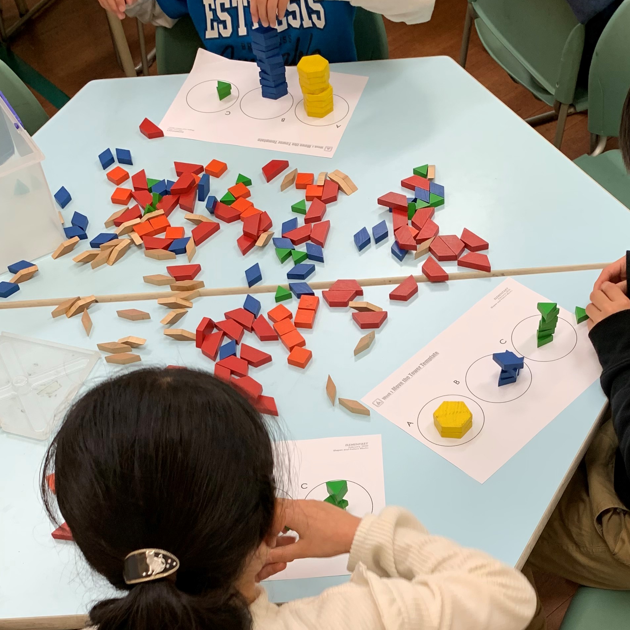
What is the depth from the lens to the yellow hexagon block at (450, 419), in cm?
105.3
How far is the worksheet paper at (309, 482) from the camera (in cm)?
103.8
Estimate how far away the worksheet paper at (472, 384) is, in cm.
112.4
